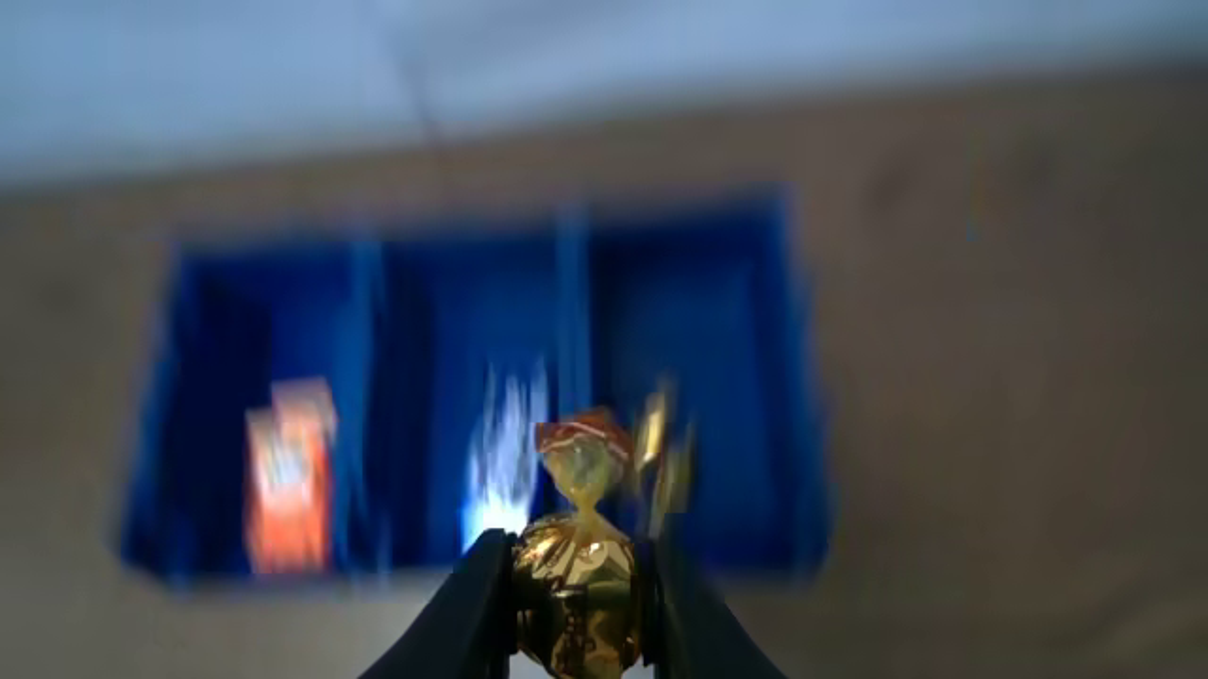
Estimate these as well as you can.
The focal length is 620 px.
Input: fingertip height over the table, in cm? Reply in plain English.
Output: The tool tip's height over the table is 23.0 centimetres.
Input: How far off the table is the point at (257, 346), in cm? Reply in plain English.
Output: The point at (257, 346) is 4.0 centimetres above the table.
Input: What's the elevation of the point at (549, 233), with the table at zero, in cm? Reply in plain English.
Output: Measured up from the table, the point at (549, 233) is at 8.1 centimetres.
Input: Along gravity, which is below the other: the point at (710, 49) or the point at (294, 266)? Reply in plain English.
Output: Of the point at (710, 49) and the point at (294, 266), the point at (710, 49) is lower.
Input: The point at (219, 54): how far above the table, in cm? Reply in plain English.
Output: Relative to the table, the height of the point at (219, 54) is 8.6 centimetres.
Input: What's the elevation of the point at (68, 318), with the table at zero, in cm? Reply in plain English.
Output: Relative to the table, the height of the point at (68, 318) is 0.0 centimetres.
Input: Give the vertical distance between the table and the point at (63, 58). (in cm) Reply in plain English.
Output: Measured up from the table, the point at (63, 58) is at 9.5 centimetres.
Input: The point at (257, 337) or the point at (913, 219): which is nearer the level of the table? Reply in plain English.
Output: Of the point at (257, 337) and the point at (913, 219), the point at (913, 219) is lower.
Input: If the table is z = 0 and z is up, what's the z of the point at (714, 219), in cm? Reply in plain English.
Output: Measured up from the table, the point at (714, 219) is at 7.9 centimetres.
